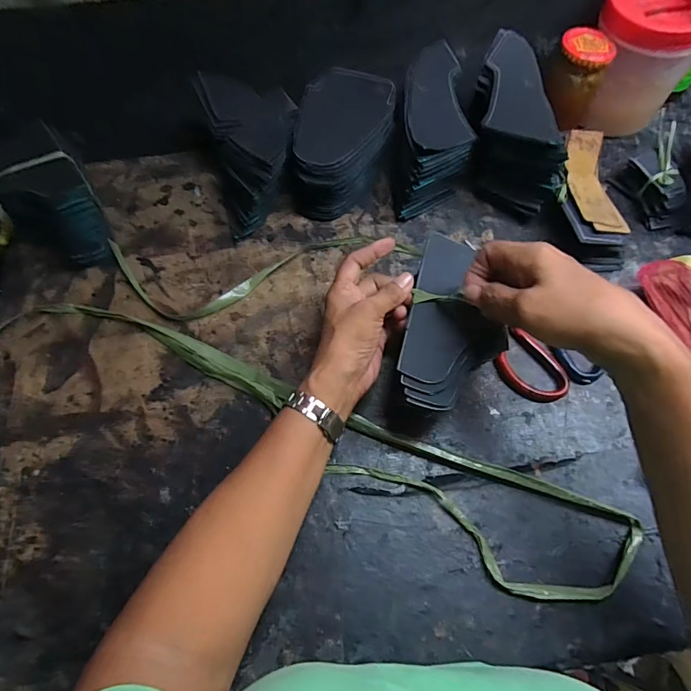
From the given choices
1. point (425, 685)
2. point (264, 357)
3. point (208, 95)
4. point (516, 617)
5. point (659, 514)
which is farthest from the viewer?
point (208, 95)

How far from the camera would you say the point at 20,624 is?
1.106ft

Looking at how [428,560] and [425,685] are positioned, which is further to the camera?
[428,560]

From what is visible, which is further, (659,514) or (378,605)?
(378,605)

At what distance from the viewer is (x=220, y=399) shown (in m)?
0.42

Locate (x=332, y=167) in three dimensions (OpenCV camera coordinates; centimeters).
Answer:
(-1.4, -18.9, 45.5)

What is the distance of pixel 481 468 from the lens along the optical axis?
368 mm

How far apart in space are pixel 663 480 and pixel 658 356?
87 millimetres

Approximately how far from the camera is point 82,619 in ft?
1.09

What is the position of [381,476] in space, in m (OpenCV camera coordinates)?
(0.031, 0.115, 0.378)

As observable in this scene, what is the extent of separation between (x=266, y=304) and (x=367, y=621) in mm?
307

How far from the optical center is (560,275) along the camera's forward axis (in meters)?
0.26

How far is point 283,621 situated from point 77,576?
17.4 centimetres

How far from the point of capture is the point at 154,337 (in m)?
0.45

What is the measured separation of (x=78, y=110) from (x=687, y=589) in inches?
31.45

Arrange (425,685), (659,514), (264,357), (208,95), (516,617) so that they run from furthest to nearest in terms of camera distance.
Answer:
1. (208,95)
2. (264,357)
3. (516,617)
4. (659,514)
5. (425,685)

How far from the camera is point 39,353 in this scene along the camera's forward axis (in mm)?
444

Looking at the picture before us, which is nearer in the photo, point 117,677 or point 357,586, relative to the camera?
point 117,677

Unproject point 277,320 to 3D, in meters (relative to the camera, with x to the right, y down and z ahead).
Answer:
(-0.072, -0.027, 0.456)

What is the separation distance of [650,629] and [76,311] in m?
0.60

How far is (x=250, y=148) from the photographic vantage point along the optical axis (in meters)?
0.46

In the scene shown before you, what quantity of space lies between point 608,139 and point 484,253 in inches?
16.02

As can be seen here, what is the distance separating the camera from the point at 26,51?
1.695 ft
